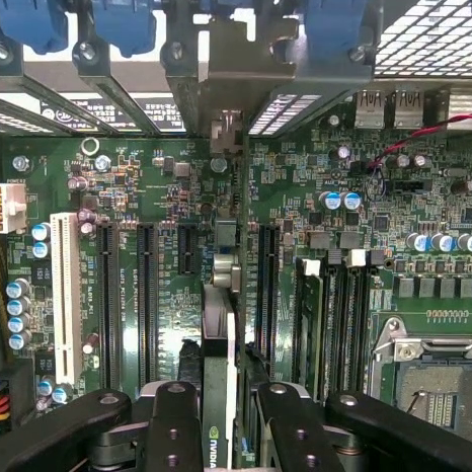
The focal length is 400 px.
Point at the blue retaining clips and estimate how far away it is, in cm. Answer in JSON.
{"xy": [122, 22], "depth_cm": 7.9}
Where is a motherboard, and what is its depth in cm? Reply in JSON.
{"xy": [181, 204], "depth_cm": 20.2}
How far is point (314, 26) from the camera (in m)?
0.080
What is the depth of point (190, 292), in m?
0.207
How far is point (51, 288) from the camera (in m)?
0.206
